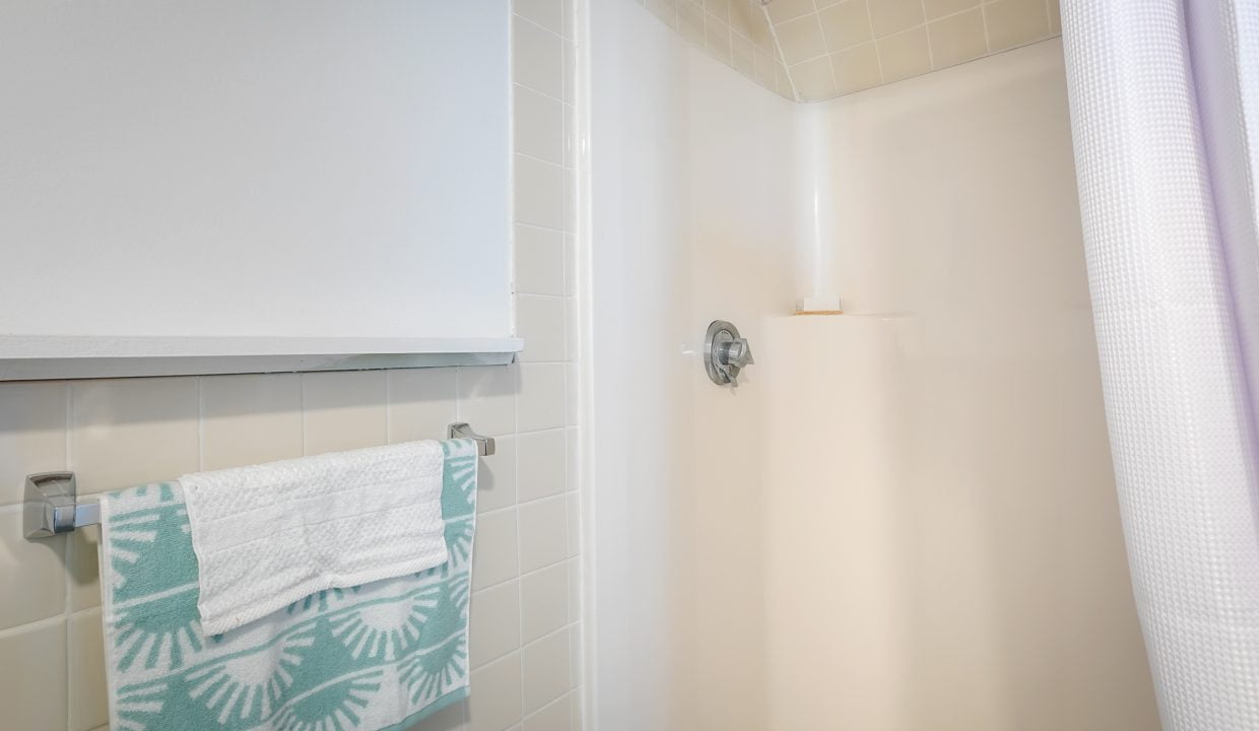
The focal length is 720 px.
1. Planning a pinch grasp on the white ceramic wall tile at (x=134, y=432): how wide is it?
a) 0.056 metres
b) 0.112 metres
b
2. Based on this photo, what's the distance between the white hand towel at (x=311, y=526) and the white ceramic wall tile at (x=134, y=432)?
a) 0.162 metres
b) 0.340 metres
a
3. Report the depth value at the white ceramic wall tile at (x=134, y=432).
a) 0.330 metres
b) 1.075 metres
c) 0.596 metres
c
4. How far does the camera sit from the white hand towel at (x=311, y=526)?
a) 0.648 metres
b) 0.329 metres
a
